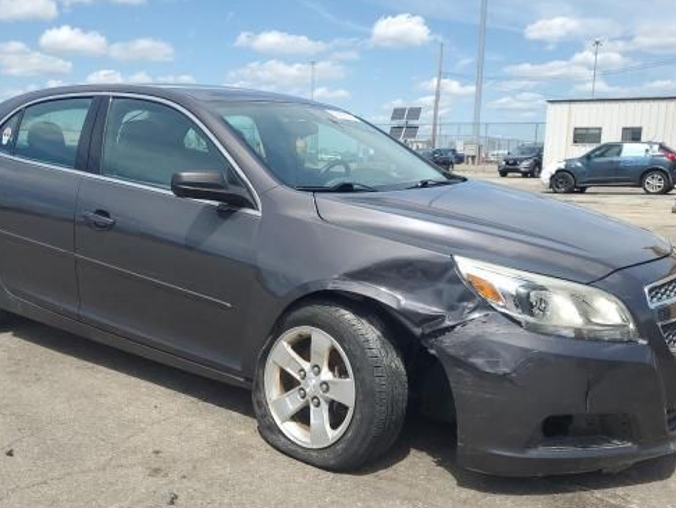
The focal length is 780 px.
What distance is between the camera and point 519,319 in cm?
288

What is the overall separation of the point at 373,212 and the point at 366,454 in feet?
3.29

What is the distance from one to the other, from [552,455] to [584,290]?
2.06 ft

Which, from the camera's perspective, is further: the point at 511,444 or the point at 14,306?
the point at 14,306

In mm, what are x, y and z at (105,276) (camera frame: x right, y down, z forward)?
(-1200, 114, 3958)

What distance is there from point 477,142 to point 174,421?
3805 cm

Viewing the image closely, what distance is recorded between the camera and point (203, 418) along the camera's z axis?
148 inches

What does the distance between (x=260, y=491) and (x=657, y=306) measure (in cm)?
170

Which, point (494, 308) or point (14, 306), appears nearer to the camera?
point (494, 308)

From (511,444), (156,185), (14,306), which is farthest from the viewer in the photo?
(14,306)

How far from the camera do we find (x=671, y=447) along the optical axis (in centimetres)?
311

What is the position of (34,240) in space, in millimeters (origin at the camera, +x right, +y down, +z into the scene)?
(-1703, -78, 4296)

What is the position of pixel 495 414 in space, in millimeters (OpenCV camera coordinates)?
(586, 595, 2894)

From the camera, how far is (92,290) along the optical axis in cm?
404

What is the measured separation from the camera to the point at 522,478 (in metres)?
3.23

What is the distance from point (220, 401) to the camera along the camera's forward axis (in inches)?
158

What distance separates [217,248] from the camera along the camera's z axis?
11.6ft

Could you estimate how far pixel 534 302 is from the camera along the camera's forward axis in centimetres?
290

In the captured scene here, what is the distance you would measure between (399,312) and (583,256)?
2.48ft

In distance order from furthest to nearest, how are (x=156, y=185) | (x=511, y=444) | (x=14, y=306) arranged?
1. (x=14, y=306)
2. (x=156, y=185)
3. (x=511, y=444)

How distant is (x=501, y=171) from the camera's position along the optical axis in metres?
36.8

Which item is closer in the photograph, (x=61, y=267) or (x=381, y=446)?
(x=381, y=446)

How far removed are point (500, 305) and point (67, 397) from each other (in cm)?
231
